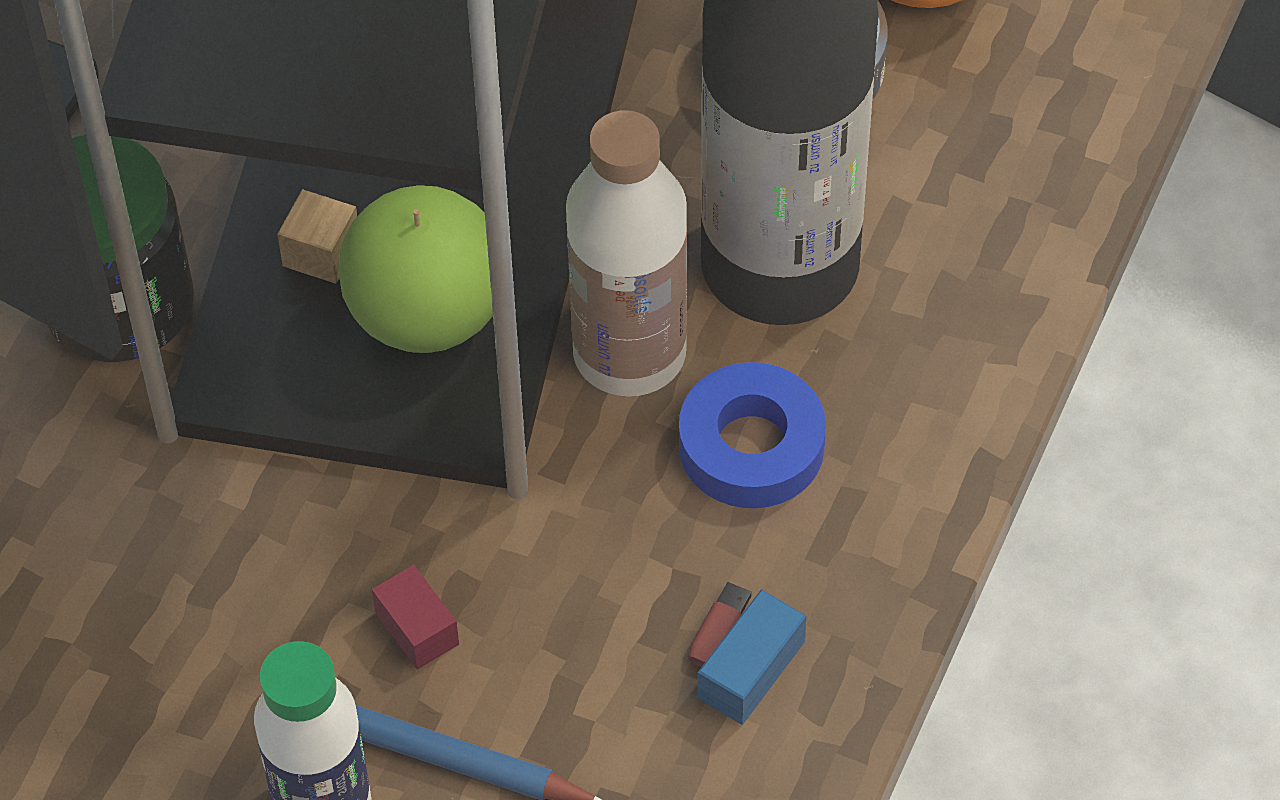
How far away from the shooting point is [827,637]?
5.113 feet

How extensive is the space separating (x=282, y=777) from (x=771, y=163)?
344mm

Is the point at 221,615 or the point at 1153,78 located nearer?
the point at 221,615

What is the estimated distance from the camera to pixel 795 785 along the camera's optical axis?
152.0 centimetres

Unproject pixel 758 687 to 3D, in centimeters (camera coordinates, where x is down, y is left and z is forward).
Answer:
(12.5, -5.2, 152.6)

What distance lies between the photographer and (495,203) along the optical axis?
4.604ft

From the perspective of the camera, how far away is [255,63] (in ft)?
4.68

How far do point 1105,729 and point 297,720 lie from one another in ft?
3.90

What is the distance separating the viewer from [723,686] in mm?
1517

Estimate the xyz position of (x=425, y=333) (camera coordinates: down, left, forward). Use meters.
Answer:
(-0.030, 0.097, 1.584)

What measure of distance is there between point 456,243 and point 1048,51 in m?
0.34

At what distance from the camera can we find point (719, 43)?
1499 millimetres

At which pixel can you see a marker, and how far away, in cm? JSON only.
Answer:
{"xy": [466, 758], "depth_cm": 151.3}

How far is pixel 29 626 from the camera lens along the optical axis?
1566mm

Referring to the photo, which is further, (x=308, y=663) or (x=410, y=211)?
(x=410, y=211)

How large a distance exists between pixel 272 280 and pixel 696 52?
0.814 feet

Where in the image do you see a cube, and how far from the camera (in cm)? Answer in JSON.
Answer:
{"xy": [315, 235], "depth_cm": 162.9}

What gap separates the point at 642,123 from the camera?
4.945 feet

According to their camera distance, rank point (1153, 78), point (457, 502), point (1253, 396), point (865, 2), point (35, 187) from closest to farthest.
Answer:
point (35, 187) → point (865, 2) → point (457, 502) → point (1153, 78) → point (1253, 396)
